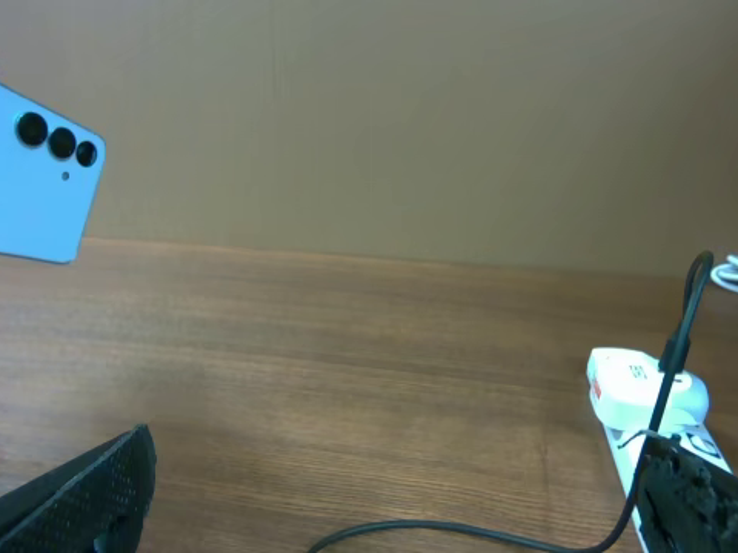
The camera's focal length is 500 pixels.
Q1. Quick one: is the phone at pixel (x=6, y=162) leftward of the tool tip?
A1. yep

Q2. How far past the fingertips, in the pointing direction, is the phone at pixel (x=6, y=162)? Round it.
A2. Roughly 5 in.

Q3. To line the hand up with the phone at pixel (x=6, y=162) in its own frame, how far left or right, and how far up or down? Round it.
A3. 7 in to the left, 1 in up.

